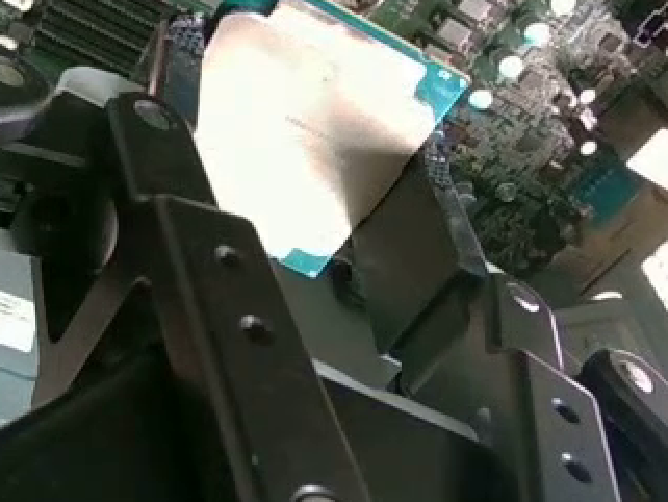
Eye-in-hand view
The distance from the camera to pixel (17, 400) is 18.5 centimeters.
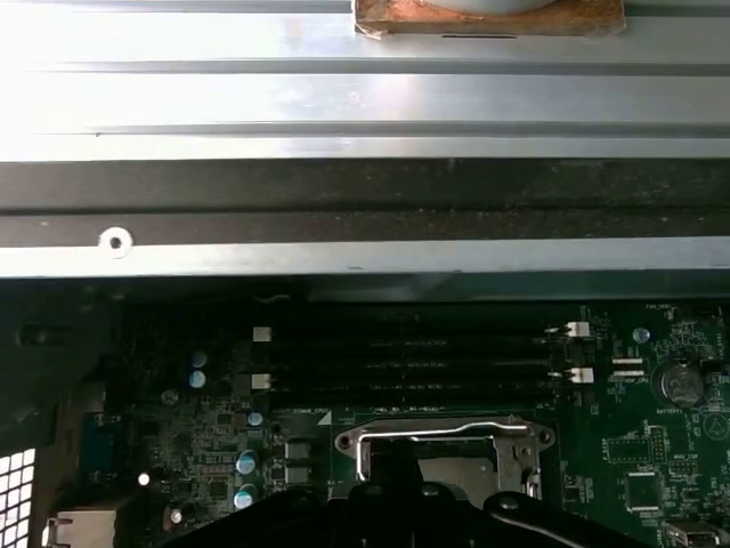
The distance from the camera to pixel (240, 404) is 21.0 centimeters.
